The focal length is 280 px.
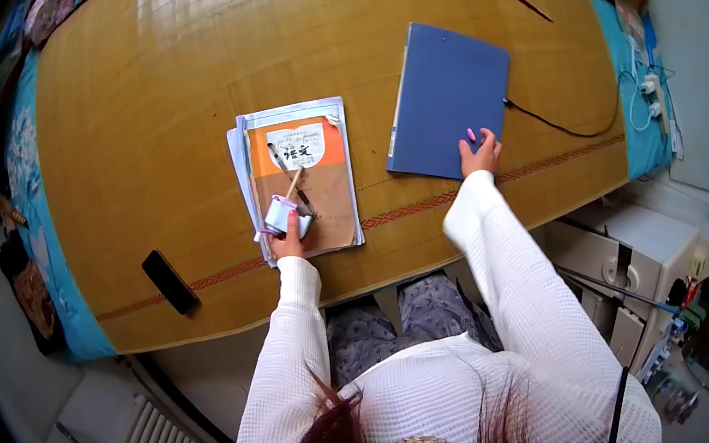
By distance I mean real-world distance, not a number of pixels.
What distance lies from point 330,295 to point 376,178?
27.7 cm

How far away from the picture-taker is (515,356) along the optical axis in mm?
233

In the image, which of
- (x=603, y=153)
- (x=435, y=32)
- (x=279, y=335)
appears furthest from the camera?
(x=603, y=153)

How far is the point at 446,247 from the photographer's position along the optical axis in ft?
1.937

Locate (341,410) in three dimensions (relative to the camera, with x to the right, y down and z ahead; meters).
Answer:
(-0.013, 0.137, 0.173)

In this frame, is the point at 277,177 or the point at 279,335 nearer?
the point at 279,335

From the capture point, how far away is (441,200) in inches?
22.39

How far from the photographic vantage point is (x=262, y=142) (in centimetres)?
50.0

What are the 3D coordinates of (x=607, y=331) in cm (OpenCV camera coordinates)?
(121.9, 56.1, 89.4)

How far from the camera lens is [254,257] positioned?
577 millimetres

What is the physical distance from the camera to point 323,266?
60.8cm

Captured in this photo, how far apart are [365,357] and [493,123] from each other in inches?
20.35

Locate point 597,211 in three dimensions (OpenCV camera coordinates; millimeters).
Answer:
(1122, -42, 962)

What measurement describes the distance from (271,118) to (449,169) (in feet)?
1.179

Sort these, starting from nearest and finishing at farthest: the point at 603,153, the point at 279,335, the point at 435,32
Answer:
the point at 279,335
the point at 435,32
the point at 603,153

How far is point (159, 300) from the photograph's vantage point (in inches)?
23.12

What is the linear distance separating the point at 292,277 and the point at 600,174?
32.93 inches

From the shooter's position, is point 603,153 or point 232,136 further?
point 603,153

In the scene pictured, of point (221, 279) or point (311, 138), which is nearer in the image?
point (311, 138)

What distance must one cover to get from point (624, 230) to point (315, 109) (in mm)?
1258

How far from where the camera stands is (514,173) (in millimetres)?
562

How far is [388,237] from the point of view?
0.589m

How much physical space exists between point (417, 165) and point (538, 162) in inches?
12.32
